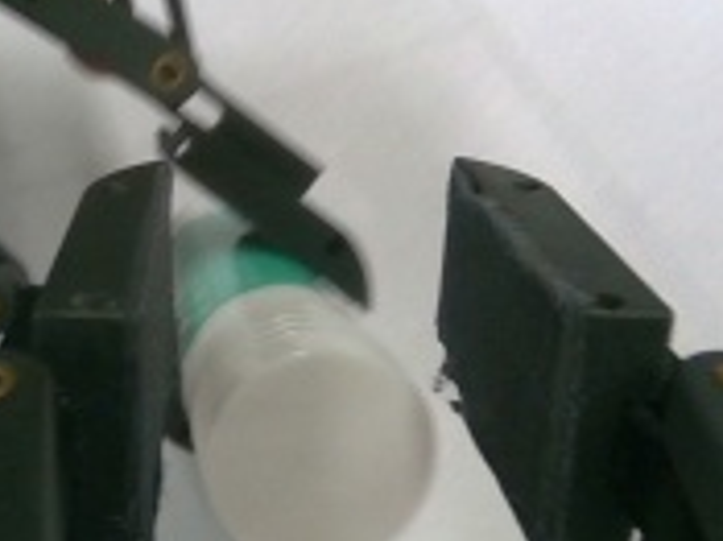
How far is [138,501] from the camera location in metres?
0.073

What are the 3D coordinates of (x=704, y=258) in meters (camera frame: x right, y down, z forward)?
(0.071, -0.003, 0.203)

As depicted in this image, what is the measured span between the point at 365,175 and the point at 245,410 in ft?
0.433

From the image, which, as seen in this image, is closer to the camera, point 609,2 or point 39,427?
point 39,427

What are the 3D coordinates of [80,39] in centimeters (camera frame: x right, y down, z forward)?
(-4.1, -3.3, 12.4)

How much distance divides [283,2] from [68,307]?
0.719ft

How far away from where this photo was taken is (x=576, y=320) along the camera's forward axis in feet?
0.238

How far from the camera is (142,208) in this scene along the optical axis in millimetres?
84

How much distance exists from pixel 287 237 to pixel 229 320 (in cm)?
2.3

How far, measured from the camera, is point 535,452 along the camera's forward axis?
0.258 feet

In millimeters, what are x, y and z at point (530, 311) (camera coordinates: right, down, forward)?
(14, 3, 79)

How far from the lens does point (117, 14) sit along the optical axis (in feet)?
0.406

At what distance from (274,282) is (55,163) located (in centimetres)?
14.3

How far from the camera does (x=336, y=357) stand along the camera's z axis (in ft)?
0.340

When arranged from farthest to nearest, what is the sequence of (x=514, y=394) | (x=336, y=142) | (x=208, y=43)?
(x=208, y=43)
(x=336, y=142)
(x=514, y=394)

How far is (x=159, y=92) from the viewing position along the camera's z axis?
129 mm

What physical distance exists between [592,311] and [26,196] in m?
0.202

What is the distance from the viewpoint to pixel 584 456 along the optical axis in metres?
0.076

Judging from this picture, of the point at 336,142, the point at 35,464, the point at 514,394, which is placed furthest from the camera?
the point at 336,142

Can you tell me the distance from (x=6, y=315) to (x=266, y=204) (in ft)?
0.140

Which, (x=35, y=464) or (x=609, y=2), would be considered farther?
(x=609, y=2)

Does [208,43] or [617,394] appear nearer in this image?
[617,394]

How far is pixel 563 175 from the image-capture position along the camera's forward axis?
0.721ft
